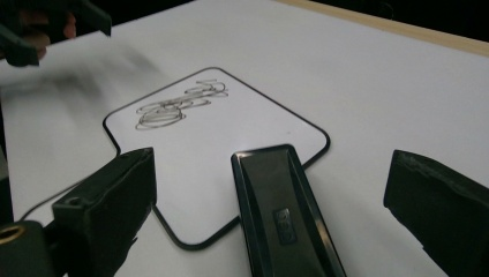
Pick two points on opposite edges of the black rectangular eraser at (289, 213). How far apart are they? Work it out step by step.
Physical span ≈ 4.7 cm
Edge pixels: (242, 224), (317, 208)
Span in the image = √((317 − 242)² + (224 − 208)²) = 77 px
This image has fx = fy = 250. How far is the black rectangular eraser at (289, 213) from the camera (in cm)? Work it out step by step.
Depth = focal length × physical span ÷ span in the image = 250 × 4.7 ÷ 77 = 15.3 cm
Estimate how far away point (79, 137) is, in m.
0.273
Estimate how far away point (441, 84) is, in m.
0.273
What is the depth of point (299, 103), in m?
0.274
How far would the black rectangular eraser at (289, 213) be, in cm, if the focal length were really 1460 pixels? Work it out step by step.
Depth = focal length × physical span ÷ span in the image = 1460 × 4.7 ÷ 77 = 89.1 cm
